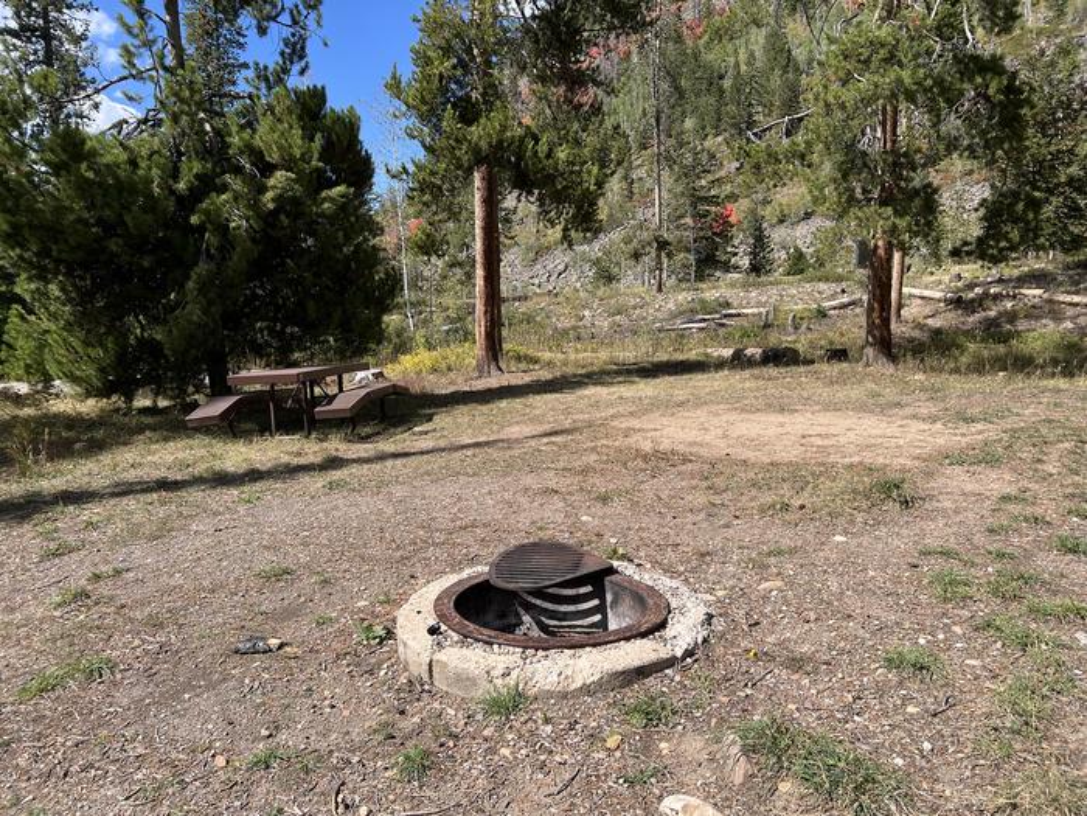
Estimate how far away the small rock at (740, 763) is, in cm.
222.9
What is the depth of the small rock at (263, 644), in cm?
321.3
